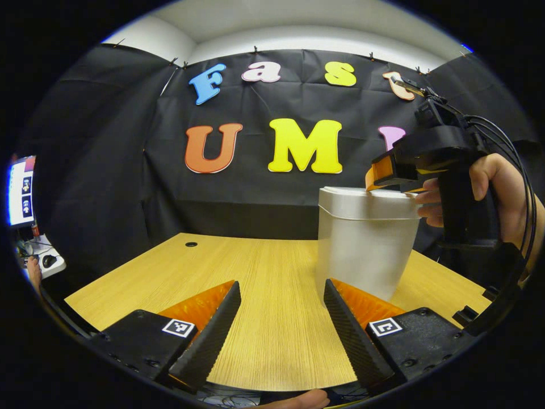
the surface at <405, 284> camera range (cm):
36.1
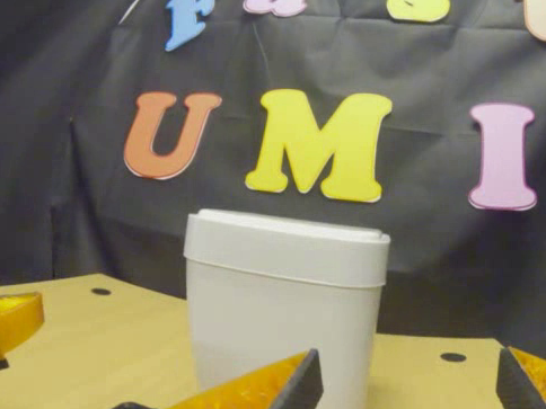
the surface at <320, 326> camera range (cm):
30.4
